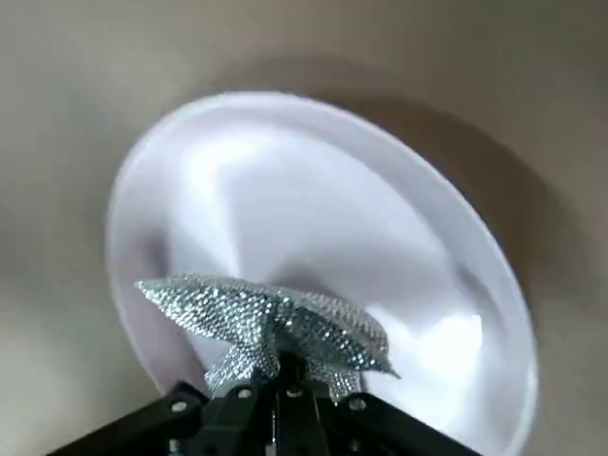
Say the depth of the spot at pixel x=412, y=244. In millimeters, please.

It's roughly 136 mm from the lens.

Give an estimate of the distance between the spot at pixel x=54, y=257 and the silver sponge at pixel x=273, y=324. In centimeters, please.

Roughly 20.4 cm.

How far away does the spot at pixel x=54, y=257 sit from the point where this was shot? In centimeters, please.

The spot at pixel x=54, y=257 sits about 25.6 cm away.

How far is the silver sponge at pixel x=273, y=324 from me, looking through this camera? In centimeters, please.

Looks like 13.1 cm.

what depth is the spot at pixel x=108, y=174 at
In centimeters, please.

About 20.2 cm from the camera.

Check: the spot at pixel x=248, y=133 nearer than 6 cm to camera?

No

